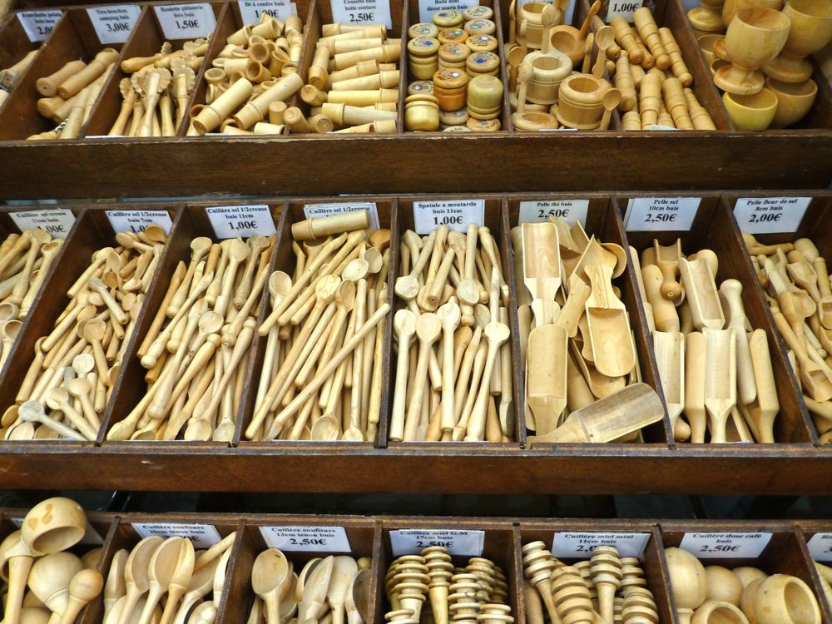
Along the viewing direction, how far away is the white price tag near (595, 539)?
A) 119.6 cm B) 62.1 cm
B) 62.1 cm
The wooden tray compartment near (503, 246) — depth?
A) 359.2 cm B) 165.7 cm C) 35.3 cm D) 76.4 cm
D) 76.4 cm
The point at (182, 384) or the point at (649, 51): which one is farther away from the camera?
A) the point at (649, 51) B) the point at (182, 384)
A) the point at (649, 51)
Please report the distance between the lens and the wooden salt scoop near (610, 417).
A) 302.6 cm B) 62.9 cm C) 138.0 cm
B) 62.9 cm
